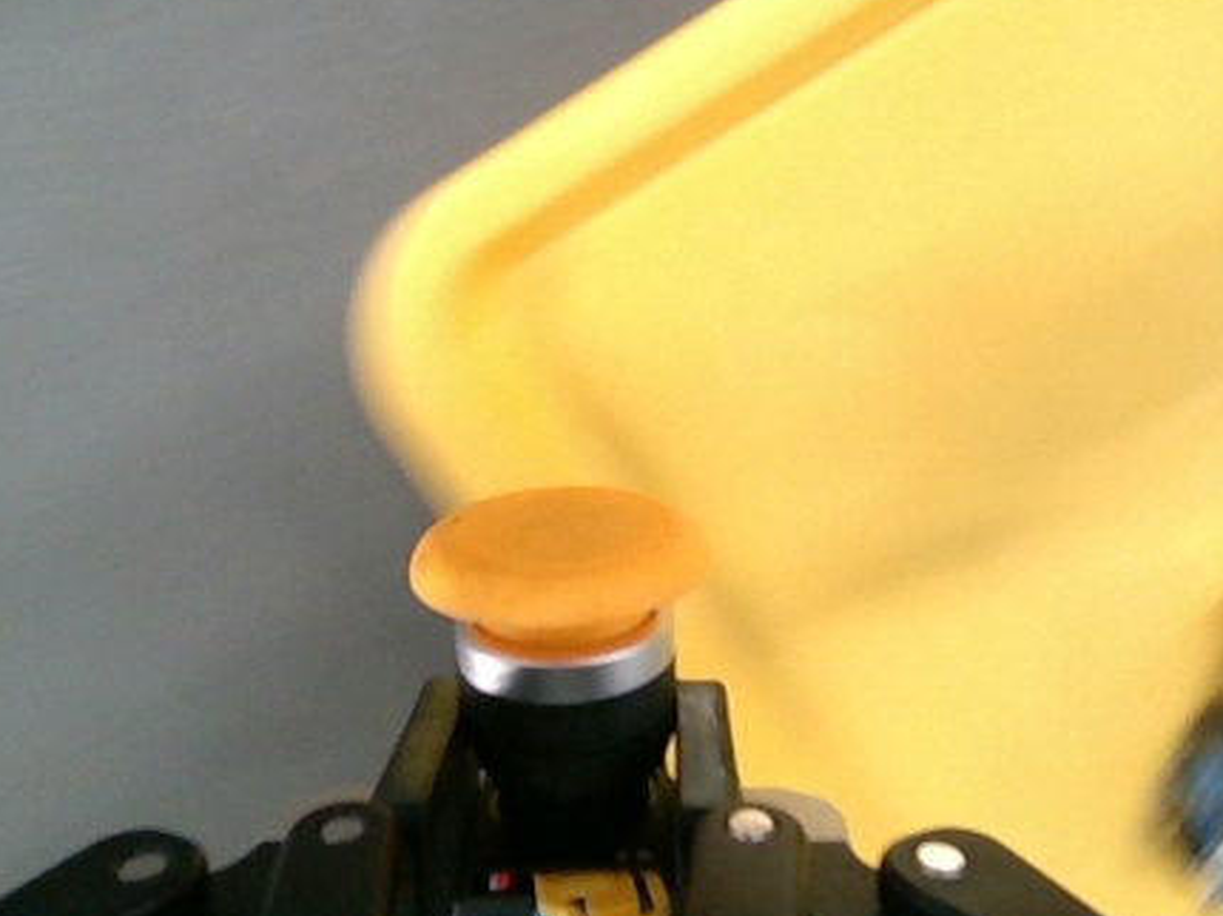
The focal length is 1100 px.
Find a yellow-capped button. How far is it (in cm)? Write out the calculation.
Position in the image: (567, 567)
Edges: (410, 571), (706, 571)
Apparent span = 706 - 410 = 296 px
Real span ≈ 3.7 cm
Distance = focal length * real span / apparent span = 1100 * 3.7 / 296 = 13.8 cm
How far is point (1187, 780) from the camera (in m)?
0.281
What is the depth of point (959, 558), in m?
0.269
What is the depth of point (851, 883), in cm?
11.5
